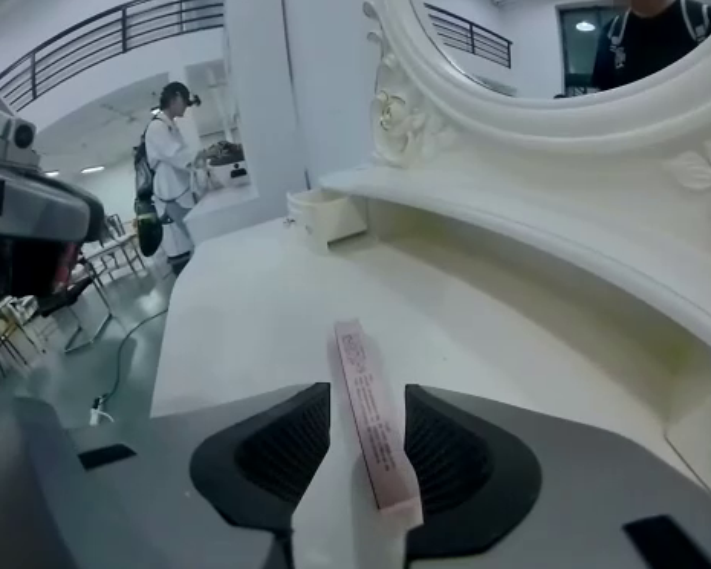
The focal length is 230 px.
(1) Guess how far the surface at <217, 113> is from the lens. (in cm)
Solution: 256.7 centimeters
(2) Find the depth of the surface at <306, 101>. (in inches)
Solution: 29.4 inches
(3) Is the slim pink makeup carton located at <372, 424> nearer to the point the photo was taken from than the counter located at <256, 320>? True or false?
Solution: True
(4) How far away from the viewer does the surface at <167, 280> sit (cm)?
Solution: 219.6 centimeters
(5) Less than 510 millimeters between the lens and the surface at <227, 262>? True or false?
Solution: True
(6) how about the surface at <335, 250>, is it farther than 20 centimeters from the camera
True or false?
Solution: True
